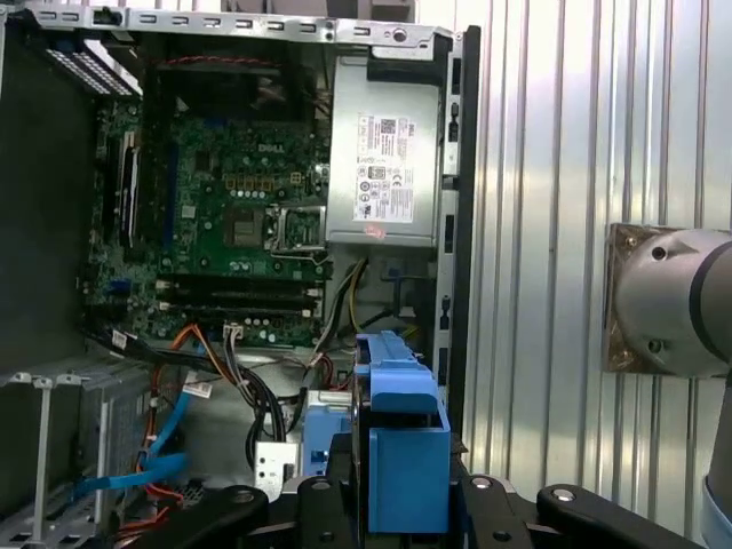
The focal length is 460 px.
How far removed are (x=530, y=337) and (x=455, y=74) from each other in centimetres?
28.9

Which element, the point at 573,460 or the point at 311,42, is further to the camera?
the point at 573,460

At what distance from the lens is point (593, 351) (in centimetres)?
48.5

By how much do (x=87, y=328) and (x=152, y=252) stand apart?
0.312 ft

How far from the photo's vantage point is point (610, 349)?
47.6cm

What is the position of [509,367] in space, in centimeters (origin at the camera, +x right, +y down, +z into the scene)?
(15.7, 9.5, 48.7)

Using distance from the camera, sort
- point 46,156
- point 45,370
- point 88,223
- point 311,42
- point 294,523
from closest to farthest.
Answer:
point 294,523 < point 311,42 < point 45,370 < point 46,156 < point 88,223

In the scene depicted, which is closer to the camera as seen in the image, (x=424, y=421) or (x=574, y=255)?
(x=424, y=421)

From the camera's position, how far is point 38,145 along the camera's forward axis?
0.374m

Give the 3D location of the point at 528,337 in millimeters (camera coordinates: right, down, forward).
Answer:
(177, 62, 485)

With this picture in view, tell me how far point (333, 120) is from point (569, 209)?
29.6 cm

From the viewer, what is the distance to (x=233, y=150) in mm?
465

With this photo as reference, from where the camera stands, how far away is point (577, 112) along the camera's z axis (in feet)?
1.616

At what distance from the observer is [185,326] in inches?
17.84

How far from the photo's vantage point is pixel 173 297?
0.450m

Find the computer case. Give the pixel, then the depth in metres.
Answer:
[46, 229], 0.392 metres

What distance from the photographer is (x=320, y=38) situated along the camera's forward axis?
0.315m

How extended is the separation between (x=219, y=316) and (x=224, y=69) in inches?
9.10
